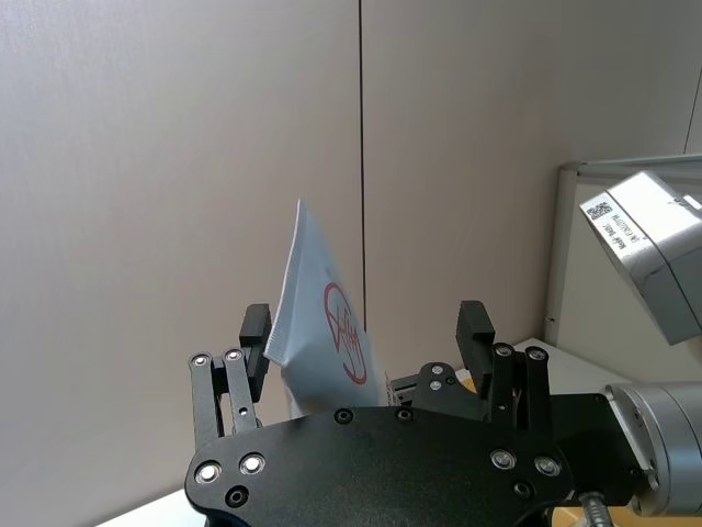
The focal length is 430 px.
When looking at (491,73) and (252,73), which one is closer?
(252,73)

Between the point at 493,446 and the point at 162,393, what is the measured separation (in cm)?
46.0

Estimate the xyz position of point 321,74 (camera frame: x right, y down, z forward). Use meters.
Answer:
(-0.033, -0.225, 0.507)

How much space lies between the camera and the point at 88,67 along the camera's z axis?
0.38m

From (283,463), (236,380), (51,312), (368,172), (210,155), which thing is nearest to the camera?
(283,463)

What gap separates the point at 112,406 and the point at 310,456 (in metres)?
0.44

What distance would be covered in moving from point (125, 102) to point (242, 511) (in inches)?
16.37

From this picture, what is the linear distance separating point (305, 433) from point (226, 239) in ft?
1.32

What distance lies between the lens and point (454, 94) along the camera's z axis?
0.62 m

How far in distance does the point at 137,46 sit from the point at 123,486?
1.536 ft

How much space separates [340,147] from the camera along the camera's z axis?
0.54m

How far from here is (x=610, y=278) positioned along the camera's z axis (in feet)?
2.51

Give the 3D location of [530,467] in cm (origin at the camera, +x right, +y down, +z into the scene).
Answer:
(4.3, 4.9, 10.3)

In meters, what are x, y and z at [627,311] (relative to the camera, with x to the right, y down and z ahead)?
(0.487, 0.081, 0.749)

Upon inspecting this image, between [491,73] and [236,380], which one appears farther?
[491,73]

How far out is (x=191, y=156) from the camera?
0.45 m

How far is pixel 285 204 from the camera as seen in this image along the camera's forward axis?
52.0cm

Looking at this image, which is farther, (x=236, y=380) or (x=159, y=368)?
(x=159, y=368)

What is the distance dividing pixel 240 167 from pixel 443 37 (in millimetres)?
342

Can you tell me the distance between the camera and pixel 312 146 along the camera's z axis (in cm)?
52.2

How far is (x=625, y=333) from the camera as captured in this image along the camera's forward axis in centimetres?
76.1

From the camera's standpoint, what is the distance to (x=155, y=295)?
0.45 meters

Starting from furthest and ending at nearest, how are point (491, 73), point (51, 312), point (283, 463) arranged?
point (491, 73)
point (51, 312)
point (283, 463)
